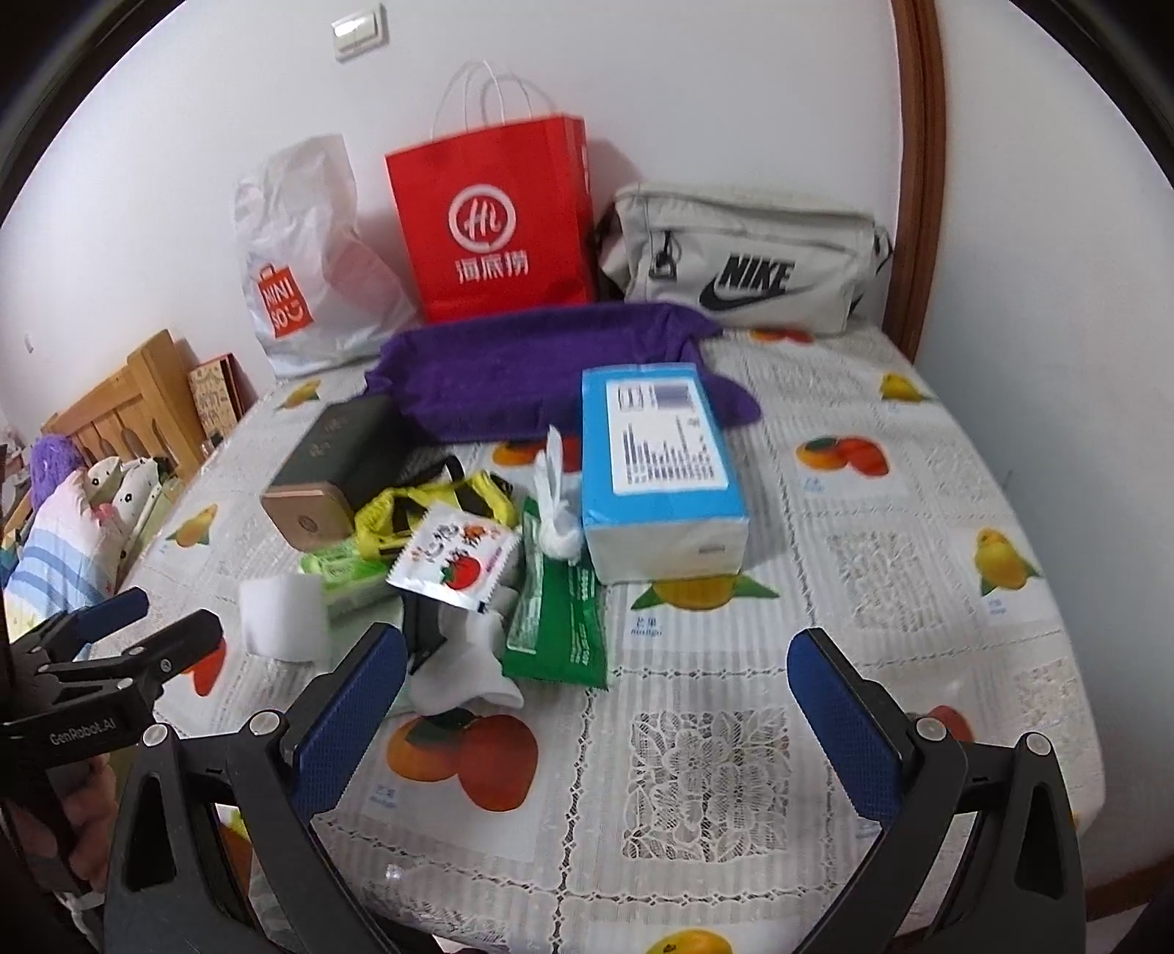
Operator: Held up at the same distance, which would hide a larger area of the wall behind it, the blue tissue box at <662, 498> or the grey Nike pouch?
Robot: the grey Nike pouch
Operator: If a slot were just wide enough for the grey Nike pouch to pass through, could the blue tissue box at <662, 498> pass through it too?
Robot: yes
